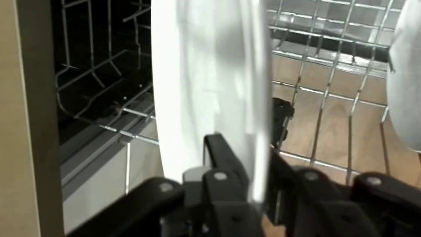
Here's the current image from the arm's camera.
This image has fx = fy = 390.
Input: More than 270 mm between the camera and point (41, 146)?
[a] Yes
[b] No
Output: a
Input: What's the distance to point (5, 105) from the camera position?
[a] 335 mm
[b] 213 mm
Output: a
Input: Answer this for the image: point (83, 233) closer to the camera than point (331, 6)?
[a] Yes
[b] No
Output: a
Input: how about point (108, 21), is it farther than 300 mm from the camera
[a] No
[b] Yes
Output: b
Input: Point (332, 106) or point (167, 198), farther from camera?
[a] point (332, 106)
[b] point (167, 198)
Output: a
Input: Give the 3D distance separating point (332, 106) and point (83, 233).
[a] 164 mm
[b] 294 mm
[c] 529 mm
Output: c
